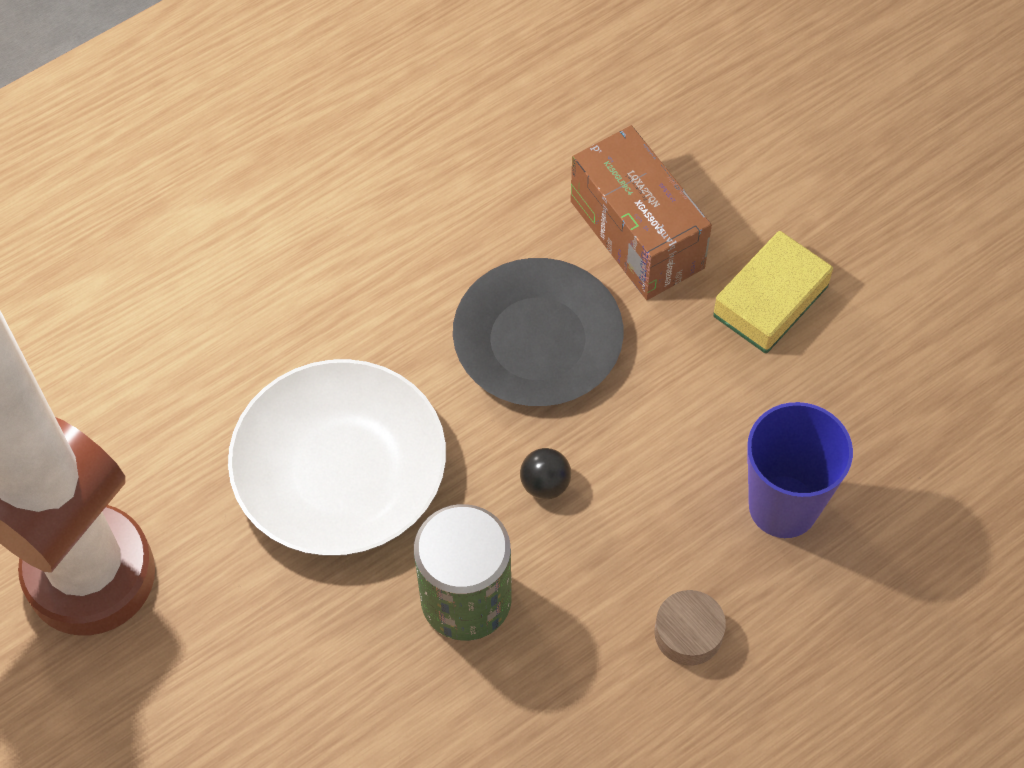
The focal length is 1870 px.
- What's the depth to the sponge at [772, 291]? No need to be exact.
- 162cm
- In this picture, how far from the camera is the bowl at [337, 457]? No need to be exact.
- 158cm
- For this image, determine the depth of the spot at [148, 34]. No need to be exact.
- 180cm
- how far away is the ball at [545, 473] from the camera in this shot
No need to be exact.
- 153cm
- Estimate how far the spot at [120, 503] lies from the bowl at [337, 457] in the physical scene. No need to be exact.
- 18cm
